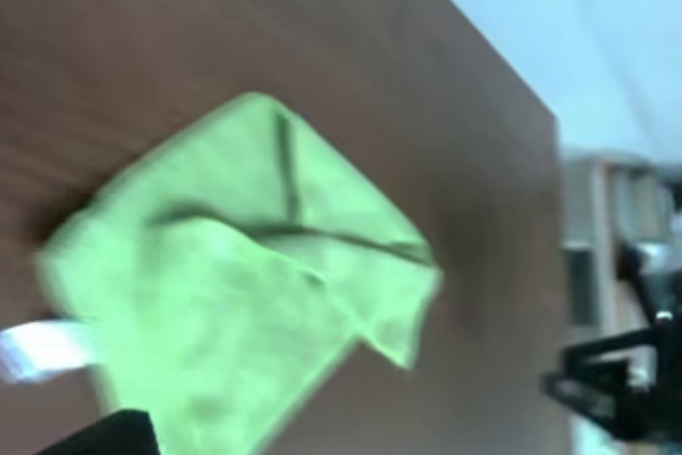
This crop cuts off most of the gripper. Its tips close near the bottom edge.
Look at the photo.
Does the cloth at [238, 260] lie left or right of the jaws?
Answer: Looks like left.
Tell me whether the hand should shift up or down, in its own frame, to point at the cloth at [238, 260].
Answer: Go down.
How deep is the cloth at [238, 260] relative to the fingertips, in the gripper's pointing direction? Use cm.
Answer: Estimated 23.2 cm.
